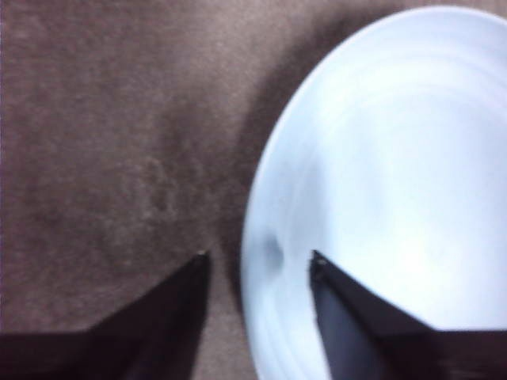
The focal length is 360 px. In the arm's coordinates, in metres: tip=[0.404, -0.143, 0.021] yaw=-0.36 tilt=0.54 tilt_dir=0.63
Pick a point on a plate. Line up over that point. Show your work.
Plate: pixel (380, 182)
Going straight down, the gripper lands at: (259, 263)
Gap right in the picture ≈ 0.059 m
Gap up in the picture ≈ 0.032 m
Picture right, in the arm's axes = (cos(yaw), sin(yaw)) = (cos(-0.36), sin(-0.36)) = (0.936, -0.352)
Picture up, in the arm's axes = (-sin(yaw), cos(yaw)) = (0.352, 0.936)
Move = gap right * picture right + gap up * picture up = 0.059 * (0.936, -0.352) + 0.032 * (0.352, 0.936) = (0.066, 0.009) m
Target = tip + move = (0.404, -0.143) + (0.066, 0.009) = (0.470, -0.134) m
Length of the move = sqrt(0.066^2 + 0.009^2) = 0.067 m
Lined up already (within 0.02 m)? 0.067 >= 0.02, so no
